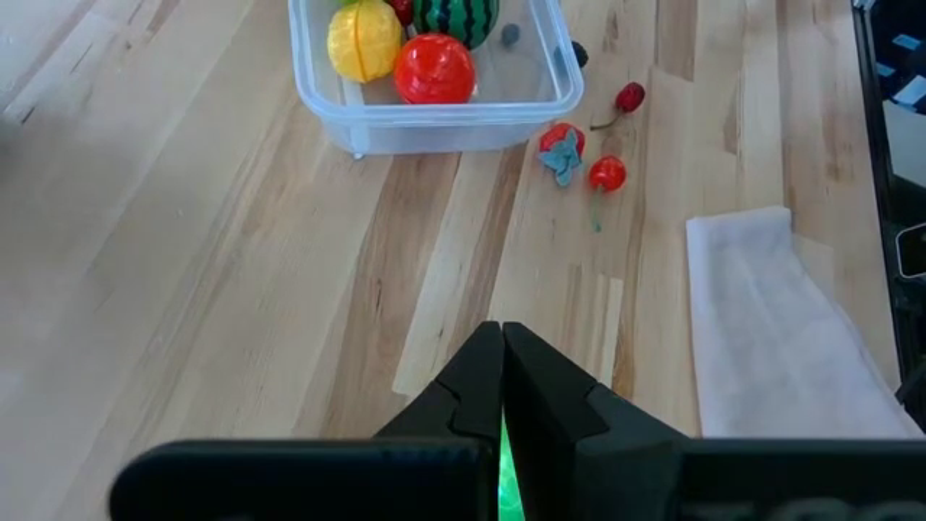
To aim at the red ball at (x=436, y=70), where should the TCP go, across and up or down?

1.2 in to the left, 2.8 in up

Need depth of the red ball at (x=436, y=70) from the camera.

11.9 in

